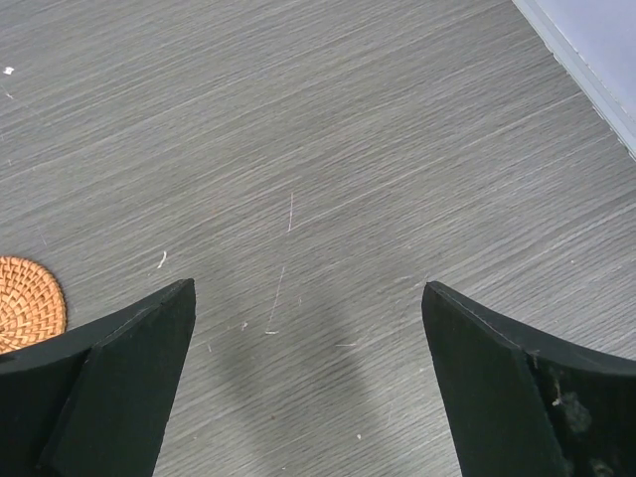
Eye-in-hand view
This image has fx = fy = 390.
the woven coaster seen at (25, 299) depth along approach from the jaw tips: 5.1 centimetres
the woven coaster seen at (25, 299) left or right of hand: left
